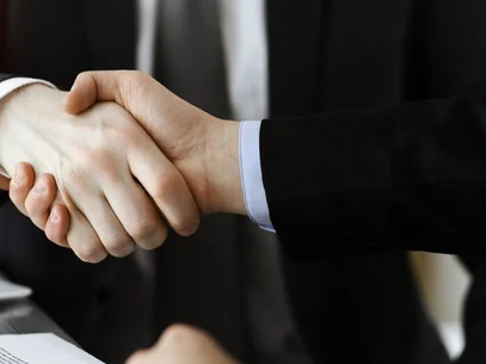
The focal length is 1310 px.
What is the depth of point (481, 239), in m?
0.89
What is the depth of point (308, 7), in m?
1.18
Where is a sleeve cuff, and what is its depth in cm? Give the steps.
Location: (253, 176)
Edge pixels: (246, 122), (260, 227)
Size in pixels = √((260 − 246)² + (227 − 122)²) = 106 px
True size ≈ 7.2 cm
Distance = focal length × true size / size in pixels = 1310 × 7.2 / 106 = 89.0 cm
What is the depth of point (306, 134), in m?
0.87
